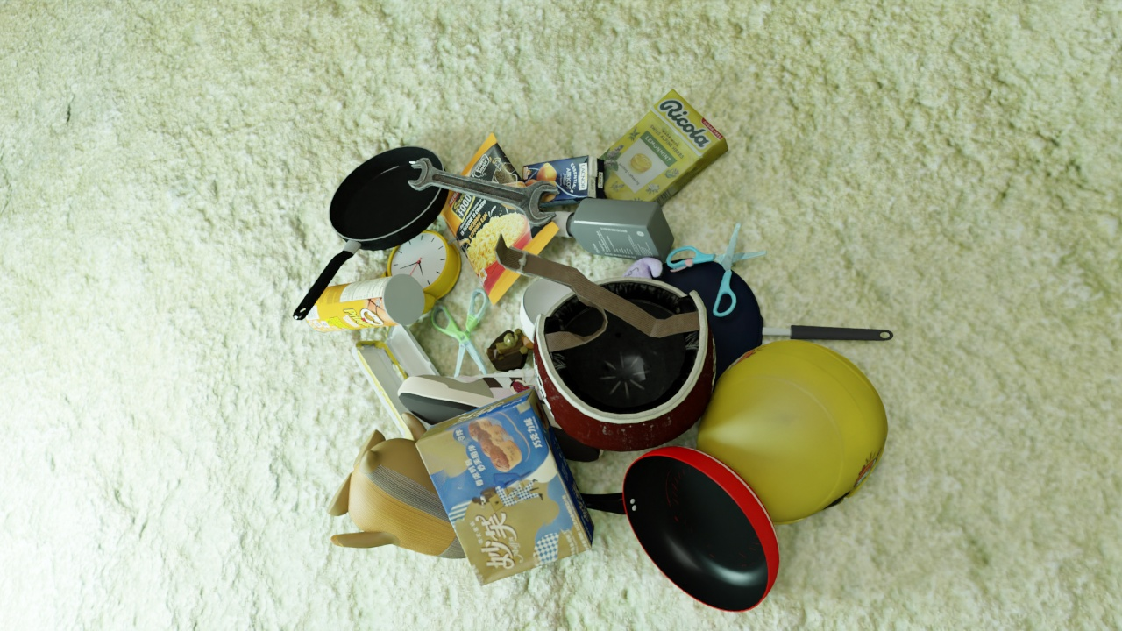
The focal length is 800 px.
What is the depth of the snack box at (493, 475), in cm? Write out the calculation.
Endpoints: (472, 410), (542, 565)
Physical size ≈ 21.3 cm
Apparent size = √((542 - 472)² + (565 - 410)²) = 170 px
Depth = focal length · physical size / apparent size = 800 · 21.3 / 170 = 100.2 cm
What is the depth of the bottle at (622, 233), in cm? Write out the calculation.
Endpoints: (558, 224), (670, 230)
Physical size ≈ 15.8 cm
Apparent size = √((670 - 558)² + (230 - 224)²) = 112 px
Depth = focal length · physical size / apparent size = 800 · 15.8 / 112 = 112.9 cm
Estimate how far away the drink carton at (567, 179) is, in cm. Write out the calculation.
Endpoints: (523, 179), (605, 168)
Physical size ≈ 12.2 cm
Apparent size = √((605 - 523)² + (179 - 168)²) = 83 px
Depth = focal length · physical size / apparent size = 800 · 12.2 / 83 = 117.6 cm
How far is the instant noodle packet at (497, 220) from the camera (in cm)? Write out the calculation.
Endpoints: (491, 134), (495, 303)
Physical size ≈ 25.7 cm
Apparent size = √((495 - 491)² + (303 - 134)²) = 169 px
Depth = focal length · physical size / apparent size = 800 · 25.7 / 169 = 121.7 cm
